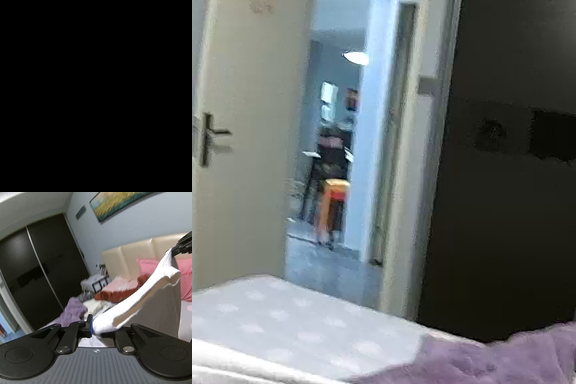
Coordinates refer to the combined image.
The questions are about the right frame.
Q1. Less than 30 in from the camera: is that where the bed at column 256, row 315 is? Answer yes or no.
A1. no

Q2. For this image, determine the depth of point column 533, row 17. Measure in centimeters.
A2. 232.4 cm

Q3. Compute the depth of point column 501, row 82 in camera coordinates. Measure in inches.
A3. 95.4 in

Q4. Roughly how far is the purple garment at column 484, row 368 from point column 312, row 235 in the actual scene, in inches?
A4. 140.6 in

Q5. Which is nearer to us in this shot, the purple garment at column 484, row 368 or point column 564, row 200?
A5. the purple garment at column 484, row 368

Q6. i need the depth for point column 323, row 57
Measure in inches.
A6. 174.4 in

